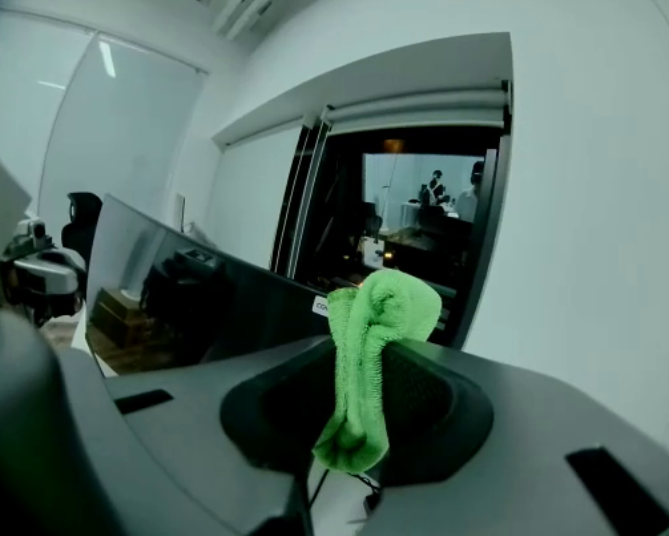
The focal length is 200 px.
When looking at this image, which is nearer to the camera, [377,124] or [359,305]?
[359,305]

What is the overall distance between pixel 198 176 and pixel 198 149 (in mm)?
243

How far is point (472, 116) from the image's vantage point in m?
0.397

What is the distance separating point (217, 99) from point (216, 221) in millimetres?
1174

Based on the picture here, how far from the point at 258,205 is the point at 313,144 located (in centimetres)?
44.8

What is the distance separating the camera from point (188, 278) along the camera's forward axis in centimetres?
17.0

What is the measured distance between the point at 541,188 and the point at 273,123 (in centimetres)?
129.3

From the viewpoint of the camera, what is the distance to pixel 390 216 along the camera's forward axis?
733 mm

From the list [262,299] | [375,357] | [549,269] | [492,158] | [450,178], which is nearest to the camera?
[375,357]

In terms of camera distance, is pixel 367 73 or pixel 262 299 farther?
pixel 367 73

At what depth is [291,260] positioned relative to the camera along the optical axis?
92.8 cm

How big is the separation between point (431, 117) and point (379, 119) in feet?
0.672

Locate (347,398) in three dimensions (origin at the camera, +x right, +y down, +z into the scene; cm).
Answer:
(0.6, 7.4, 10.6)

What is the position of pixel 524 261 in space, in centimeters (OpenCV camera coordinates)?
(28.0, 0.0, 22.2)

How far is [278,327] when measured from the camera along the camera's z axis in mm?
133

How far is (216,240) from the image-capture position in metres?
1.521

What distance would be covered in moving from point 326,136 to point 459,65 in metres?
0.602

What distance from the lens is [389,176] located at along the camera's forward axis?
0.722m

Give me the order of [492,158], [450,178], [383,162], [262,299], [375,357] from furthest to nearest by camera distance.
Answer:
[383,162] > [450,178] > [492,158] > [262,299] > [375,357]

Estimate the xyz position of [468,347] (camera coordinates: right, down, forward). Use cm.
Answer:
(21.7, 14.0, 28.4)

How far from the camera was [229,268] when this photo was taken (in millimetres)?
150

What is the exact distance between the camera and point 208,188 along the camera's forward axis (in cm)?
165.9
